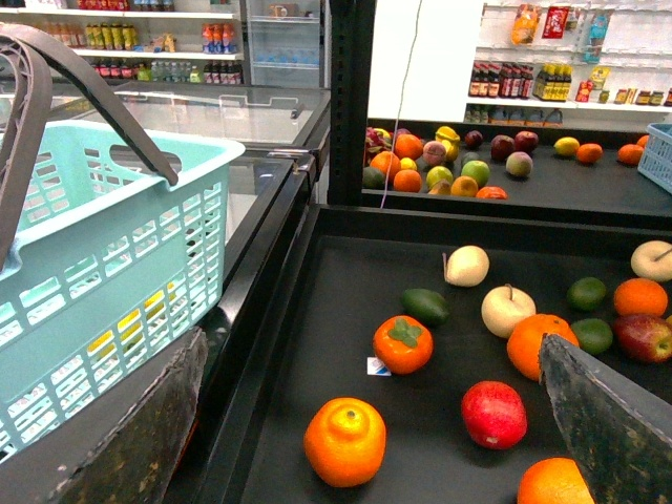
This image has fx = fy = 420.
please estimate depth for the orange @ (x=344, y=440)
45.2 cm.
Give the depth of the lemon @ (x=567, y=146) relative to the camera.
152.2 cm.
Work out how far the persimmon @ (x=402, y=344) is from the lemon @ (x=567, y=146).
130.4 cm.
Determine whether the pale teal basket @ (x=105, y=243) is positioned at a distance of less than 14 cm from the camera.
No.
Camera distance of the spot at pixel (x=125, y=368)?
36.8 cm.
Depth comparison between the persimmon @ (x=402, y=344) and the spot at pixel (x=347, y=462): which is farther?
The persimmon @ (x=402, y=344).
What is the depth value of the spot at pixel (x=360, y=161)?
94.4 cm.
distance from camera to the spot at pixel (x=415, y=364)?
60.0 cm.
